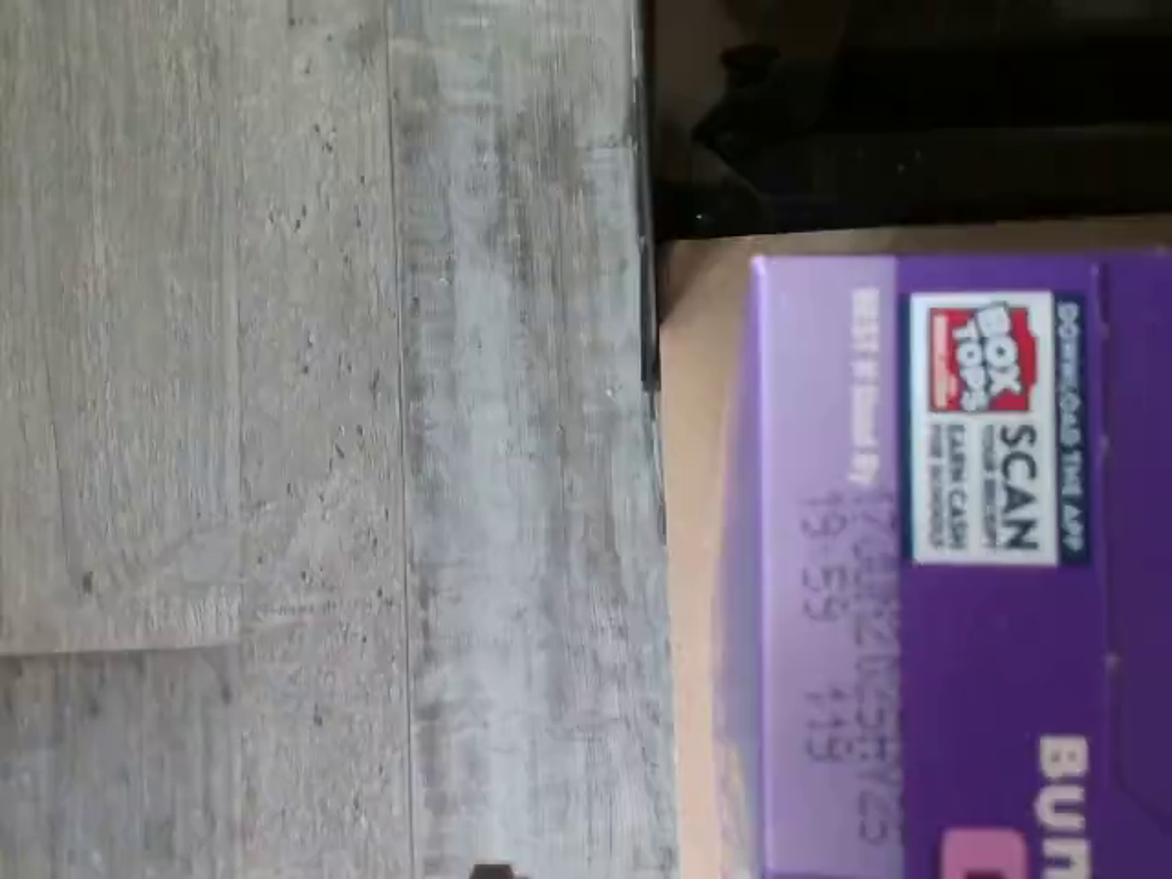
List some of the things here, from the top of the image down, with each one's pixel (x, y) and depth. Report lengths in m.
- glossy black object: [1052, 118], 0.258 m
- brown cardboard sheet: [704, 282], 0.308 m
- purple cardboard box: [949, 555], 0.100 m

